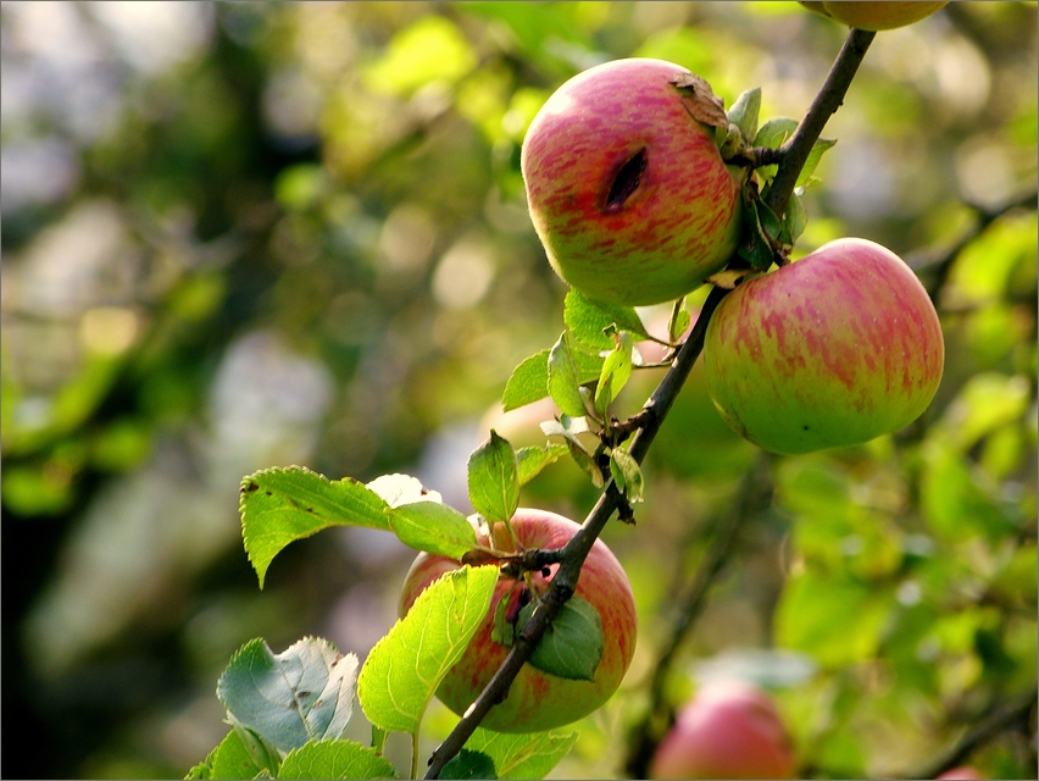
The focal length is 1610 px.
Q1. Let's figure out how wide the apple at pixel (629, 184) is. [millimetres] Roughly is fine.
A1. 71

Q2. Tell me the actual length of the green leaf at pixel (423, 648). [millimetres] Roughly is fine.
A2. 55

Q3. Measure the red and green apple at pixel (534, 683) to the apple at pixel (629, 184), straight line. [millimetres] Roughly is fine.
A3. 154

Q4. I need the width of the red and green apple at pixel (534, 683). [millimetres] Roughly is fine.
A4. 67

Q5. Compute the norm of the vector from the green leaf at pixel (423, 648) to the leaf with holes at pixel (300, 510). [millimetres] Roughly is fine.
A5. 57

